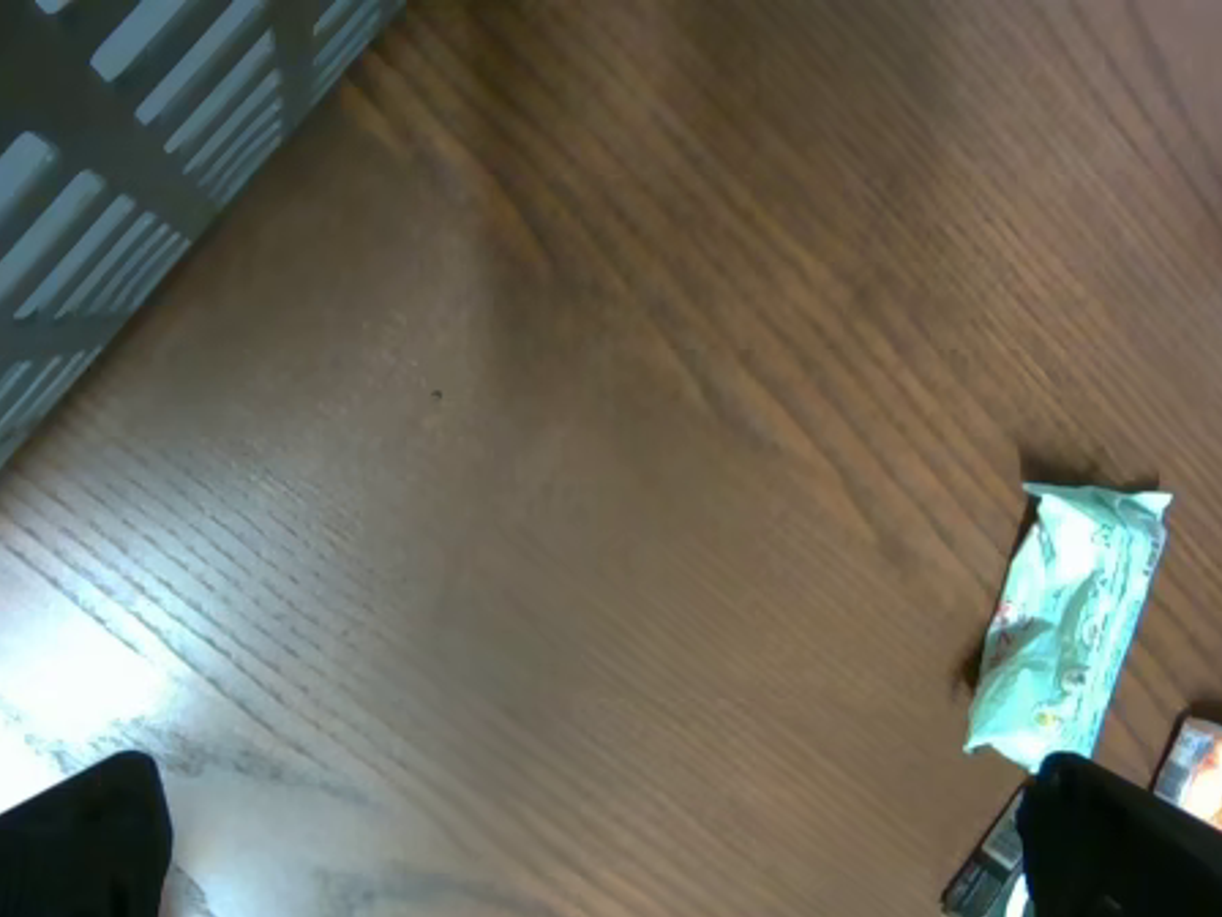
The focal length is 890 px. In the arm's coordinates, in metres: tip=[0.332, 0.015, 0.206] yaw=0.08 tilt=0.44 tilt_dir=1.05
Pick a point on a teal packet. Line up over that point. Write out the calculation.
Teal packet: pixel (1086, 558)
Where the gripper would land: (424, 532)
Error right in the image: about 0.244 m
Error up in the image: about -0.013 m
Image right, in the arm's axes = (cos(yaw), sin(yaw)) = (cos(0.08), sin(0.08)) = (0.997, 0.080)
Image up, in the arm's axes = (-sin(yaw), cos(yaw)) = (-0.080, 0.997)
Move = error right * image right + error up * image up = 0.244 * (0.997, 0.080) + (-0.013) * (-0.080, 0.997) = (0.244, 0.007) m
Target = tip + move = (0.332, 0.015) + (0.244, 0.007) = (0.576, 0.022) m
Length of the move = sqrt(0.244^2 + 0.007^2) = 0.244 m
Already lined up (within 0.02 m)? 0.244 >= 0.02, so no
